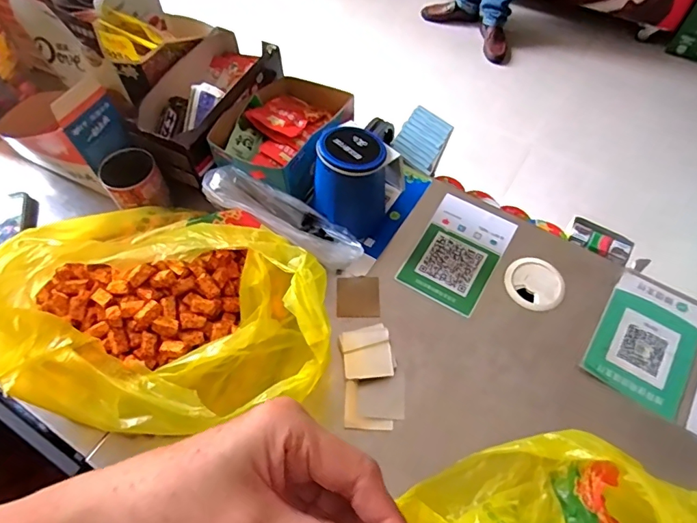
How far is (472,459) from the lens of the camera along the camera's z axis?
413 millimetres

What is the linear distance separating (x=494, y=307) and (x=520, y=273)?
2.26 inches

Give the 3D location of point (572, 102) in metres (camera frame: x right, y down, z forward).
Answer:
(0.900, -0.638, 1.883)

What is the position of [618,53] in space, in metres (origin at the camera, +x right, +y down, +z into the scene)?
(1.178, -0.905, 2.048)

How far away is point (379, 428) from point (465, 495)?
10.0 centimetres

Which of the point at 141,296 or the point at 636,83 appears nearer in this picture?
the point at 141,296

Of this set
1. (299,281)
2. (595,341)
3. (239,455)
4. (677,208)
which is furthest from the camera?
(677,208)

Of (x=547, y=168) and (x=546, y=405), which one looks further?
(x=547, y=168)

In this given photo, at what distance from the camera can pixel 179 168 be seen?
583 mm

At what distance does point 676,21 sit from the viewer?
1905mm

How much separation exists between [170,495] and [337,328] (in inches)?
13.58

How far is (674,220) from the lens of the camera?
157.6 centimetres

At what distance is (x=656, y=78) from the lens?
201.1 cm

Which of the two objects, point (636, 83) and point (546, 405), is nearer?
point (546, 405)

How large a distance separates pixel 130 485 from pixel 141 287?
0.295 meters

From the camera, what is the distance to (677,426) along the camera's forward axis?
475 millimetres

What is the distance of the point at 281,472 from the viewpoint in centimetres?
19.2

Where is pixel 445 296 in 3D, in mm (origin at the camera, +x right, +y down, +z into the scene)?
(113, 41, 544)

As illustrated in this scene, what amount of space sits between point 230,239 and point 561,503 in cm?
35.3

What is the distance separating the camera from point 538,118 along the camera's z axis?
182.9 cm

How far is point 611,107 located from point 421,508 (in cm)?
197.1

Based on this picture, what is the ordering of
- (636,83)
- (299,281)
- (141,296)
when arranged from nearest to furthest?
(299,281) → (141,296) → (636,83)

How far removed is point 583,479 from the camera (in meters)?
0.372
